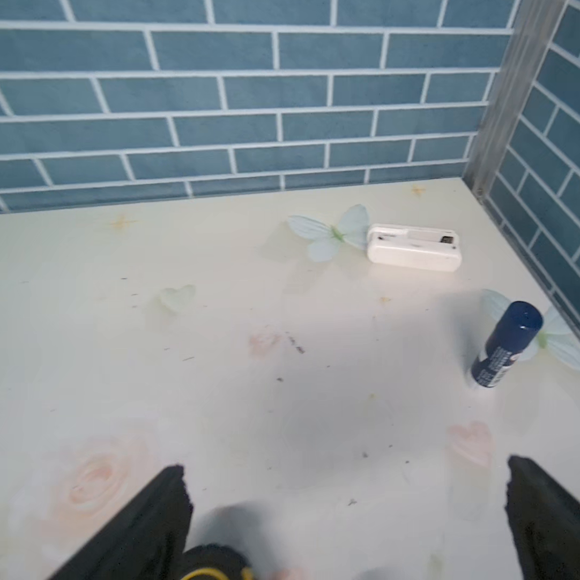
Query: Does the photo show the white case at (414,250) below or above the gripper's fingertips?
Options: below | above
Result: above
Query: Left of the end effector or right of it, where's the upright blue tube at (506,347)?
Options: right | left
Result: right
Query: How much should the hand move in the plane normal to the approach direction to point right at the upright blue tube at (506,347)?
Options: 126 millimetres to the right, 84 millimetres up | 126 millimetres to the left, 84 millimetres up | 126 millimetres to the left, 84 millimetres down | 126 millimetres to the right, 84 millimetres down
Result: 126 millimetres to the right, 84 millimetres down
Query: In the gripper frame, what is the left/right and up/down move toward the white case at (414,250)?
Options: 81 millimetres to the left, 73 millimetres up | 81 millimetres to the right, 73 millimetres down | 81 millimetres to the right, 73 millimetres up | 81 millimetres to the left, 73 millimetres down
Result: 81 millimetres to the right, 73 millimetres down
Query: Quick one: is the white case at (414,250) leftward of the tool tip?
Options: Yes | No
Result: No
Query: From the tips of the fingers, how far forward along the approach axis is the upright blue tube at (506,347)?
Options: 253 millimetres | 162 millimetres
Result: 162 millimetres
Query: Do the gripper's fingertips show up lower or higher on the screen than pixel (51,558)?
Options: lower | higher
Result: higher
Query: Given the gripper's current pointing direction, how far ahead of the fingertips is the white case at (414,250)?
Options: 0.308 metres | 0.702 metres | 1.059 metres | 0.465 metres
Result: 0.308 metres
